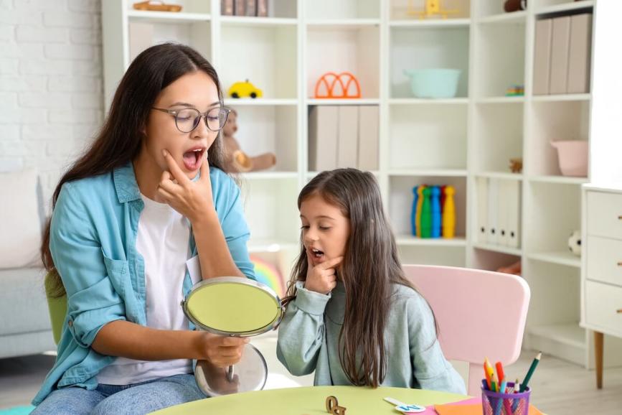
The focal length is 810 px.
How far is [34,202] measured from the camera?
11.8ft

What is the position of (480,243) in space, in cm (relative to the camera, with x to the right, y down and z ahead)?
(82, 18, 393)

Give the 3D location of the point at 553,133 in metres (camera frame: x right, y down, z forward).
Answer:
(1.09, -0.33, 3.66)

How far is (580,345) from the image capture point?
11.3 ft

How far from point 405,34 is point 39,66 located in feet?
6.04

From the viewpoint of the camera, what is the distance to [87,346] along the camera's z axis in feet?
5.05

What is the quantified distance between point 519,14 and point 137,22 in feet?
5.69

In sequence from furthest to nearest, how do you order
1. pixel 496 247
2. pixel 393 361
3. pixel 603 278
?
pixel 496 247, pixel 603 278, pixel 393 361

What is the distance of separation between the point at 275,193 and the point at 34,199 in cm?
123

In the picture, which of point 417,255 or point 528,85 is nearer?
point 528,85

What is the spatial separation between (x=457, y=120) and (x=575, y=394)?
1672 mm

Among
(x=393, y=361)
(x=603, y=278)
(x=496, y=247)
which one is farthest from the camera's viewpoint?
(x=496, y=247)

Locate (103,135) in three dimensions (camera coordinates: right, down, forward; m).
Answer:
(-0.41, -0.14, 1.62)

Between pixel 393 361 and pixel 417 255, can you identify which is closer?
pixel 393 361

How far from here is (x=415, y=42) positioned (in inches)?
166

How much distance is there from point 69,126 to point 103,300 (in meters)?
2.66

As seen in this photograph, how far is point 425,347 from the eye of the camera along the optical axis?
4.77 feet

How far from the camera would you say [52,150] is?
13.1 ft

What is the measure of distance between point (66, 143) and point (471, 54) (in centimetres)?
203

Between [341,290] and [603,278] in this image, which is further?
[603,278]

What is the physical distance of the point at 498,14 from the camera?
12.9 feet

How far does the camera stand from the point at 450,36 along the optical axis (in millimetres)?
4207

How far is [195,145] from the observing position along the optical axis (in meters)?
1.54
